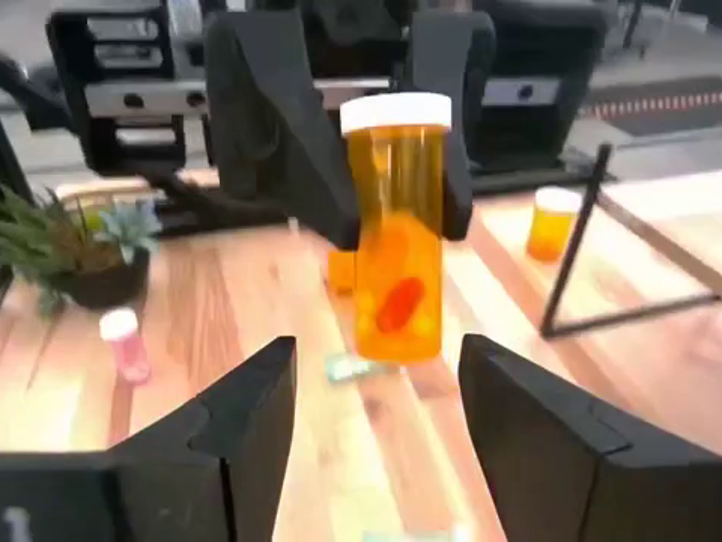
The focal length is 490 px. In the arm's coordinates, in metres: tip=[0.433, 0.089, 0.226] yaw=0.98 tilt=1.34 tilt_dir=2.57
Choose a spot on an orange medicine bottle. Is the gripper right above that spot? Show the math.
Orange medicine bottle: pixel (396, 125)
Spot straight below the gripper: (381, 357)
Offset right in the picture ≈ 0.005 m
Offset up in the picture ≈ 0.021 m
Picture right, in the arm's axes = (cos(yaw), sin(yaw)) = (cos(0.98), sin(0.98)) = (0.557, 0.830)
Picture up, in the arm's axes = (-sin(yaw), cos(yaw)) = (-0.830, 0.557)
Move = offset right × picture right + offset up × picture up = 0.005 × (0.557, 0.830) + 0.021 × (-0.830, 0.557) = (-0.015, 0.016) m
New position = tip + move = (0.433, 0.089) + (-0.015, 0.016) = (0.418, 0.105) m
Length of the move = √((-0.015)² + 0.016²) = 0.022 m
Lined up (within 0.02 m)? 0.022 ≥ 0.02, so no
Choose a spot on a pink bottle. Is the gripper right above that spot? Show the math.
Pink bottle: pixel (119, 321)
Spot straight below the gripper: (381, 357)
Offset right in the picture ≈ -0.184 m
Offset up in the picture ≈ 0.206 m
Picture right, in the arm's axes = (cos(yaw), sin(yaw)) = (cos(0.98), sin(0.98)) = (0.557, 0.830)
Picture up, in the arm's axes = (-sin(yaw), cos(yaw)) = (-0.830, 0.557)
Move = offset right × picture right + offset up × picture up = -0.184 × (0.557, 0.830) + 0.206 × (-0.830, 0.557) = (-0.273, -0.038) m
New position = tip + move = (0.433, 0.089) + (-0.273, -0.038) = (0.160, 0.051) m
Length of the move = √((-0.273)² + (-0.038)²) = 0.276 m
Lined up (within 0.02 m)? 0.276 ≥ 0.02, so no
